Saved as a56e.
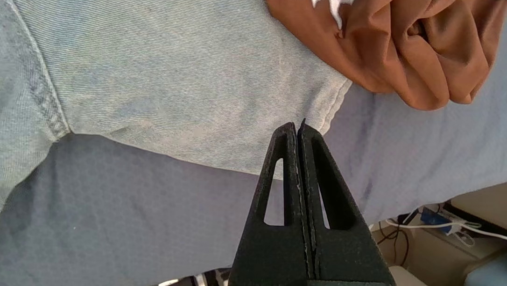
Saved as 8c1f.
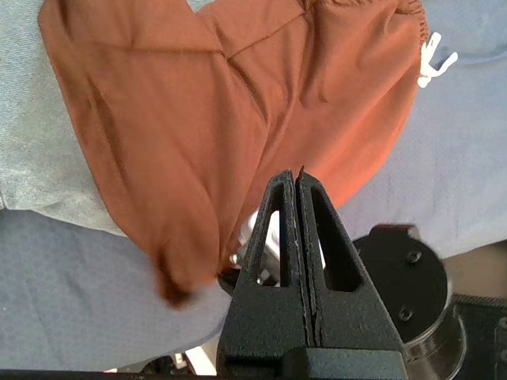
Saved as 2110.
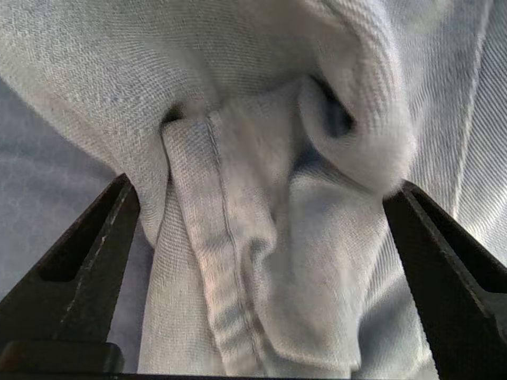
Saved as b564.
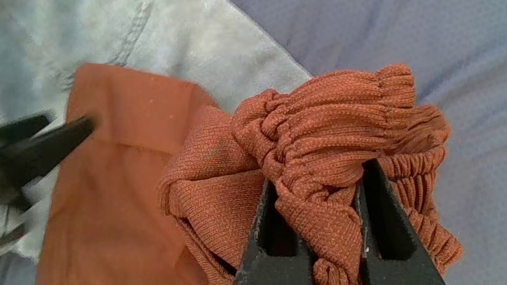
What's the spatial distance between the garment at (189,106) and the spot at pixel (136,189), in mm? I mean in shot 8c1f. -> 82
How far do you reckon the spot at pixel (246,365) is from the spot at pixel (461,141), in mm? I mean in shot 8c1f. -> 612
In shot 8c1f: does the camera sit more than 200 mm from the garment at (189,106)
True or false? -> true
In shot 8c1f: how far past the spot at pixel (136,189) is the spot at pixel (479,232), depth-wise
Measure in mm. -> 361
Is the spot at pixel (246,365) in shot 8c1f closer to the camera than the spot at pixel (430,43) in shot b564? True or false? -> true
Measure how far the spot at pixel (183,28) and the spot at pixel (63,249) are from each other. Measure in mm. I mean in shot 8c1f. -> 205
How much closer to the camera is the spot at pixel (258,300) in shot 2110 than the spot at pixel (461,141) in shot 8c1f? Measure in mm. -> 424
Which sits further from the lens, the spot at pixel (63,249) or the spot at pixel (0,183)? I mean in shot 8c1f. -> spot at pixel (63,249)
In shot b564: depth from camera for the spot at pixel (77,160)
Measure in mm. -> 321
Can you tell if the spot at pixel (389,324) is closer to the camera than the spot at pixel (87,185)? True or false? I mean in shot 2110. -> false
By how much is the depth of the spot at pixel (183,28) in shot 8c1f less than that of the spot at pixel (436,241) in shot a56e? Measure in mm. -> 913
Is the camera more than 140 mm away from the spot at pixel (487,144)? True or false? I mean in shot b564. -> true
